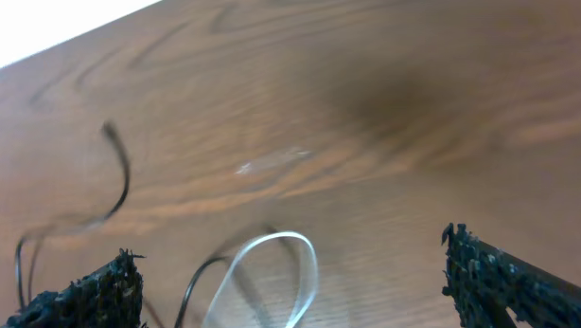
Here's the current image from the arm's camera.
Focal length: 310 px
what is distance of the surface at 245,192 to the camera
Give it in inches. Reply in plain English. It's 13.8 inches away.
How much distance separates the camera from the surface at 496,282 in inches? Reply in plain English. Roughly 2.9 inches from the viewpoint.
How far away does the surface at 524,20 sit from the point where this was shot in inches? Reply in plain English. Roughly 12.9 inches from the viewpoint.
